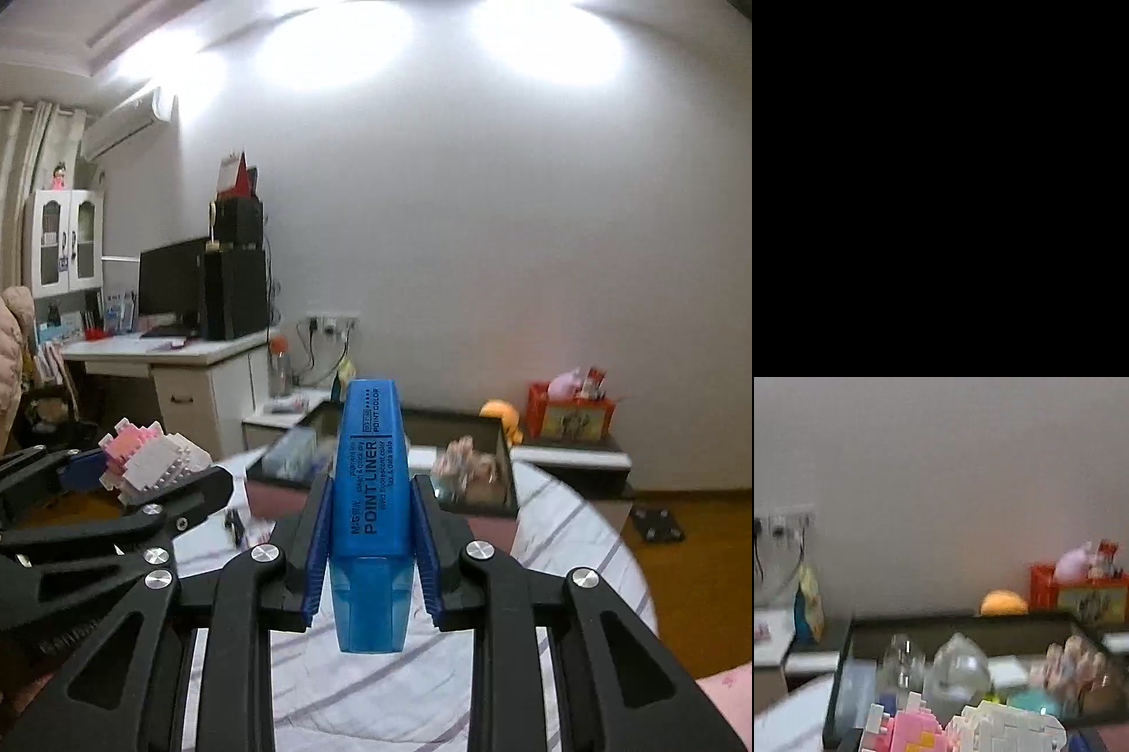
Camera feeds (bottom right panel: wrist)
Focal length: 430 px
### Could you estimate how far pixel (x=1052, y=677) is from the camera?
about 39 cm

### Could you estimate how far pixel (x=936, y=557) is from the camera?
about 148 cm

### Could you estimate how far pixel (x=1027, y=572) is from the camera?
about 152 cm

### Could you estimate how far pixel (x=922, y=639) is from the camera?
about 52 cm

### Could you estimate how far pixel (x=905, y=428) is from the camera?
about 136 cm

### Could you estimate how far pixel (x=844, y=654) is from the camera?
about 43 cm

